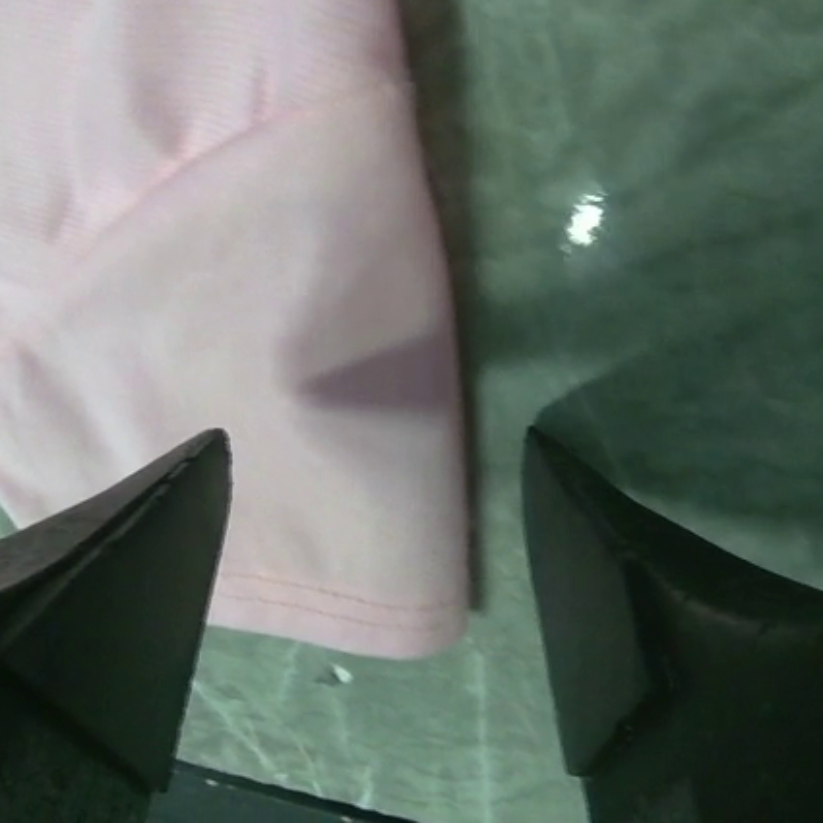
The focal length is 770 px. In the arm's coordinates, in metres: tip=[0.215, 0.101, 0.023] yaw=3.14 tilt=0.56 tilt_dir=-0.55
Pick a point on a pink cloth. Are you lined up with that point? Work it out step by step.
Pink cloth: pixel (99, 198)
Where the gripper would land: (388, 431)
Offset right in the picture ≈ -0.078 m
Offset up in the picture ≈ 0.032 m
Picture right, in the arm's axes = (cos(yaw), sin(yaw)) = (cos(3.14), sin(3.14)) = (-1.000, 0.002)
Picture up, in the arm's axes = (-sin(yaw), cos(yaw)) = (-0.002, -1.000)
Move = offset right × picture right + offset up × picture up = -0.078 × (-1.000, 0.002) + 0.032 × (-0.002, -1.000) = (0.078, -0.032) m
Target = tip + move = (0.215, 0.101) + (0.078, -0.032) = (0.293, 0.069) m
Length of the move = √(0.078² + (-0.032)²) = 0.084 m
Lined up (within 0.02 m)? 0.084 ≥ 0.02, so no
